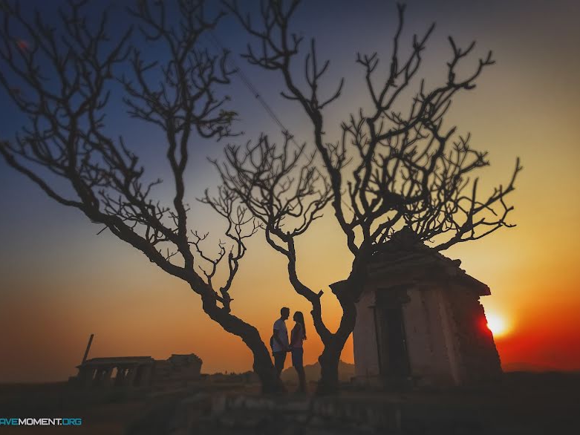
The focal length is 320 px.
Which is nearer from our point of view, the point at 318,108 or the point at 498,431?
the point at 498,431

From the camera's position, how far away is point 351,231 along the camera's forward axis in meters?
7.90

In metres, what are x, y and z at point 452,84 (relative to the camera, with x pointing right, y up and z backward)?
(3.77, 3.06, -7.22)

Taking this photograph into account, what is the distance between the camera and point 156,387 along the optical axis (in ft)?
56.9

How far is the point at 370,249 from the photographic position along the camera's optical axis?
7827 millimetres

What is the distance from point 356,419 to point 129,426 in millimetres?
4227

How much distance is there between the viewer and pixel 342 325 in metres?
8.04

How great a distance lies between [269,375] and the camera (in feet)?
26.2

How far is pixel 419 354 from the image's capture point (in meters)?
10.7

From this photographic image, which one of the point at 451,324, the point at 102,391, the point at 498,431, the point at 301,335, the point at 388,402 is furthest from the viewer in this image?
the point at 102,391

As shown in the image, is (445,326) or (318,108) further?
(445,326)

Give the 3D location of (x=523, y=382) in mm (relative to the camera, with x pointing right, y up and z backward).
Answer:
(8088, -5723, -10657)

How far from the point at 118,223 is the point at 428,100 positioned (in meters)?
8.21

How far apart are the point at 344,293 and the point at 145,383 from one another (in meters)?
14.7

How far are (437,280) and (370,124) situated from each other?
6805 millimetres

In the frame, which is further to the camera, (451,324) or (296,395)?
(451,324)

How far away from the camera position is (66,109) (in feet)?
26.5

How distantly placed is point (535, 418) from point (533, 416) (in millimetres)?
136

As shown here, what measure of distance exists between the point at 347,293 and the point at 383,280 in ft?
15.7

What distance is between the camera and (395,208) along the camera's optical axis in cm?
803

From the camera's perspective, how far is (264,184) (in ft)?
36.7

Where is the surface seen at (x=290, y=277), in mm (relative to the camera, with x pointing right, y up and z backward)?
(45, -1737, -9317)

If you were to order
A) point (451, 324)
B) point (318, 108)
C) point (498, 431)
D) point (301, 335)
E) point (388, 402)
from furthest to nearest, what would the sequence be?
point (451, 324), point (301, 335), point (318, 108), point (388, 402), point (498, 431)
